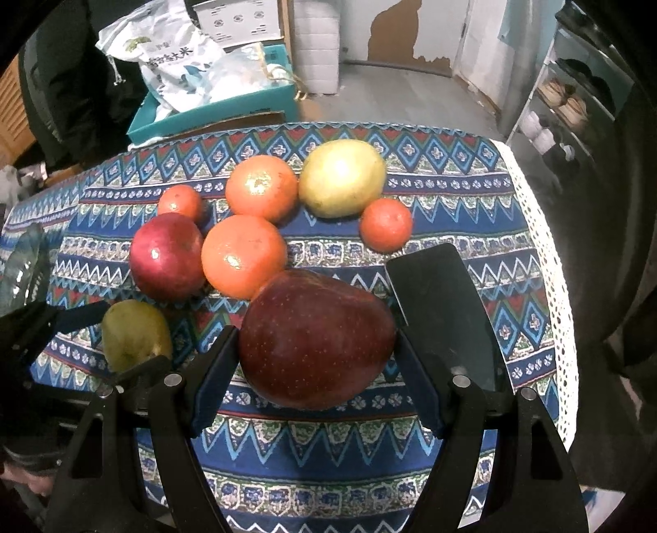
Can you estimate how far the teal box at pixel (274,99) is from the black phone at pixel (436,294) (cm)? 42.0 centimetres or so.
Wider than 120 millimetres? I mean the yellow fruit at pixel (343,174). No.
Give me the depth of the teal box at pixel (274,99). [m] About 0.386 metres from the camera.
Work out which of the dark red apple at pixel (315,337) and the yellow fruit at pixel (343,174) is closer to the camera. The dark red apple sits closer.
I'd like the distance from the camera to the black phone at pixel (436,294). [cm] Looks like 19.4 centimetres.
